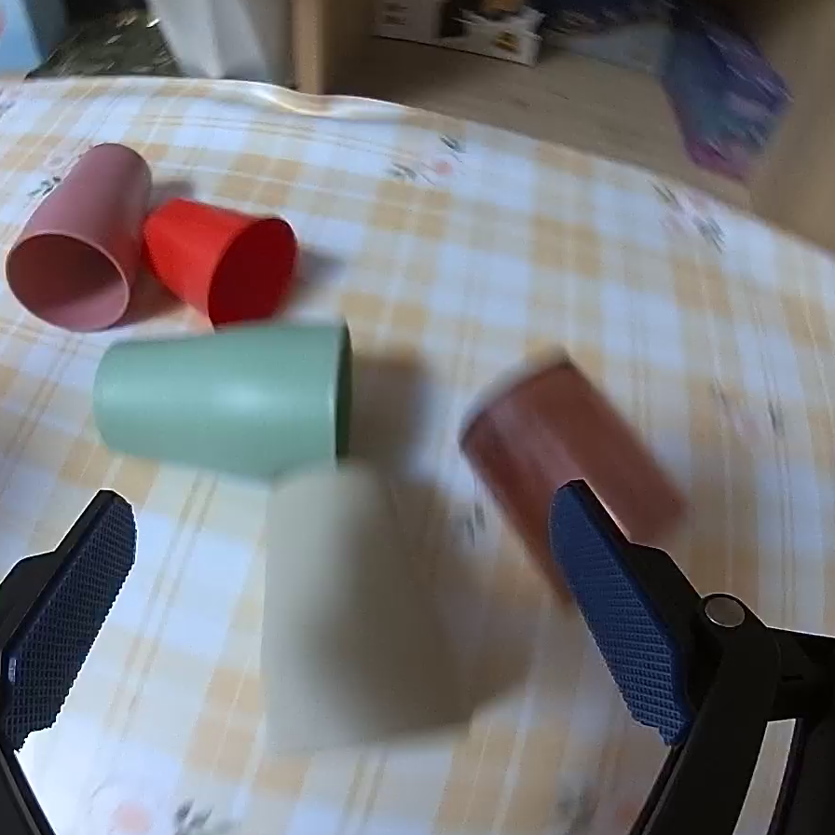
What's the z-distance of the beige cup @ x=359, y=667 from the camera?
0.157 m.
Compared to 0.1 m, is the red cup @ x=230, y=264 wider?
Nope.
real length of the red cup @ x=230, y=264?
0.080 m.
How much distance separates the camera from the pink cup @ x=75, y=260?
0.310 m.
